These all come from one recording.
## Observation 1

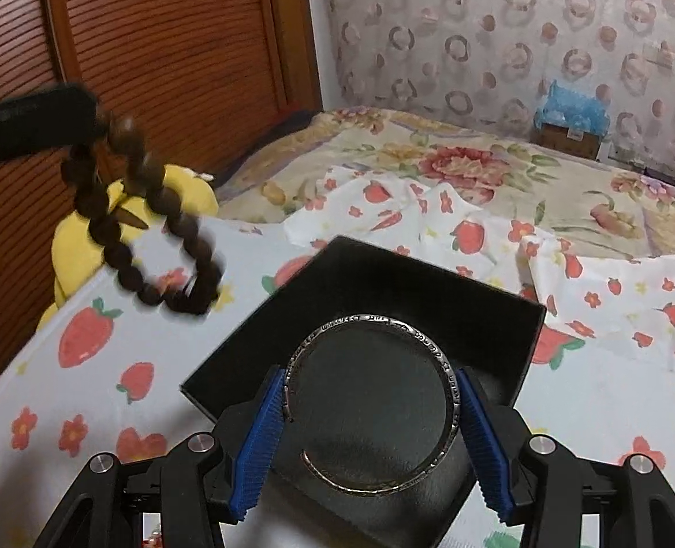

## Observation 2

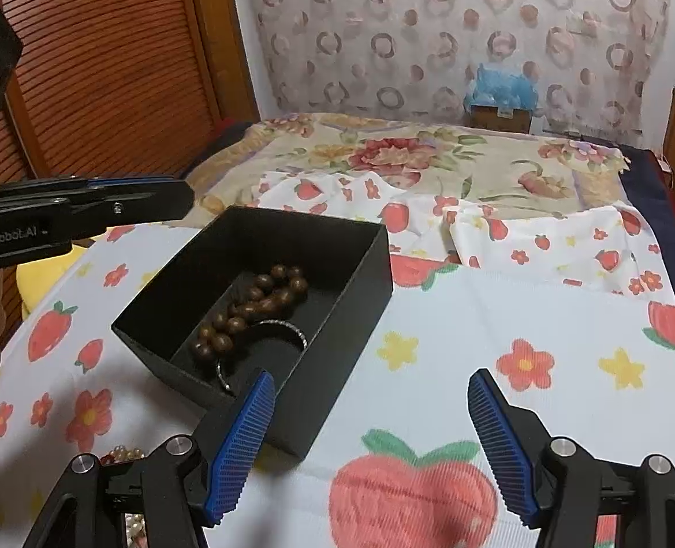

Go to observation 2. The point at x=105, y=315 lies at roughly 28.7cm from the camera.
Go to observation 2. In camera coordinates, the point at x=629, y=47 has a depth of 101.8cm.
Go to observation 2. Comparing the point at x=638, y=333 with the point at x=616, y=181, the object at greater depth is the point at x=616, y=181.
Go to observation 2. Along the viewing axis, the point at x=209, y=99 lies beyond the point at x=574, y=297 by 94.9cm.
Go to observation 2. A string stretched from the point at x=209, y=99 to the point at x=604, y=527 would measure 144.1cm.
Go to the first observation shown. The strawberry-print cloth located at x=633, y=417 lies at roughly 14.1cm from the camera.
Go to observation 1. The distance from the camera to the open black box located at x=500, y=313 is 16.4cm.
